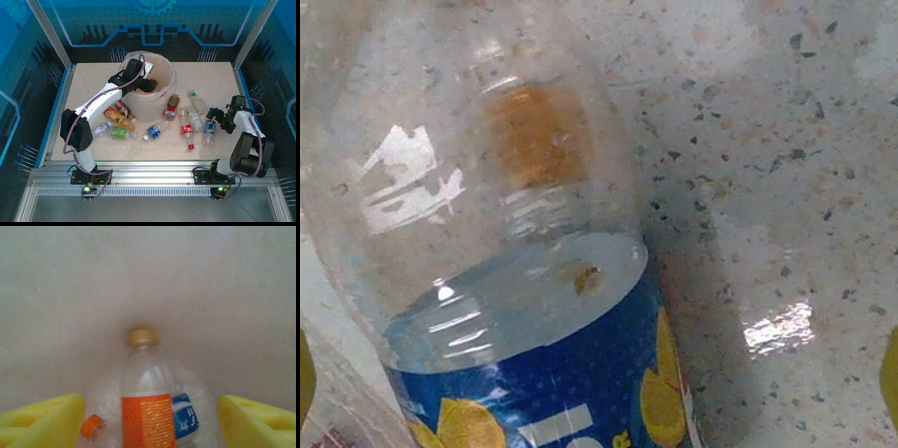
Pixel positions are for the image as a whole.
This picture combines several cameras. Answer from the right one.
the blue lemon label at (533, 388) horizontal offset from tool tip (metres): left by 0.010
